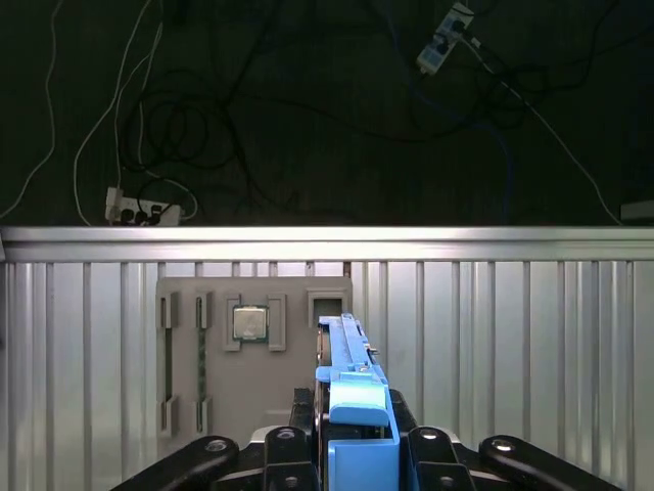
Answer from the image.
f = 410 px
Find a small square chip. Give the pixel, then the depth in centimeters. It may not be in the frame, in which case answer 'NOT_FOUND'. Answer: (247, 323), 41.6 cm
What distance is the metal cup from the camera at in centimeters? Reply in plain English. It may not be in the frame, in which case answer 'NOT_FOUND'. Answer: NOT_FOUND
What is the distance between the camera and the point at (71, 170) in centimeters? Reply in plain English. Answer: 126.8 cm from the camera.
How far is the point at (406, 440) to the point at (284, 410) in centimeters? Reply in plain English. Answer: Estimated: 33.9 cm.
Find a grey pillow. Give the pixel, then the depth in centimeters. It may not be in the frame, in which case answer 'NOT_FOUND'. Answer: NOT_FOUND
